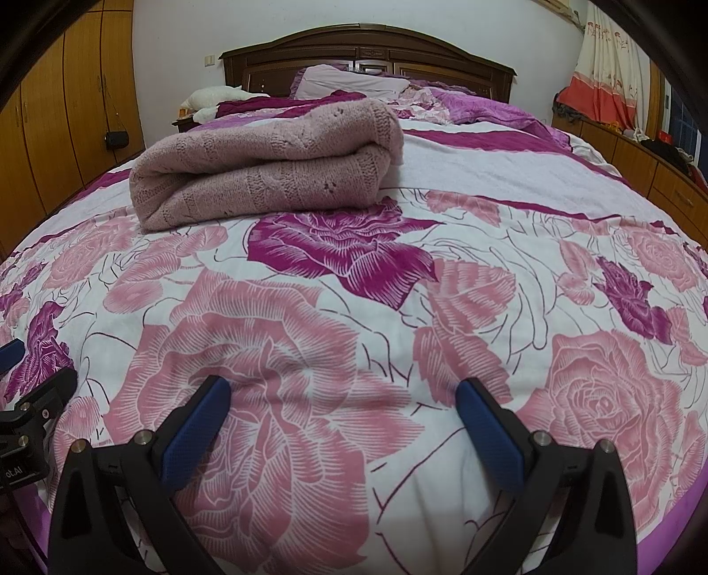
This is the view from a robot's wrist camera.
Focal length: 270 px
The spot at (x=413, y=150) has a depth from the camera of thirty-one centimetres.
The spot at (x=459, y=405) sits nine centimetres from the camera.
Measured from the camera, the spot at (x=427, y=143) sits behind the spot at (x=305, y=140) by seventeen centimetres.
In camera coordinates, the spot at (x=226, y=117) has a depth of one hundred six centimetres.
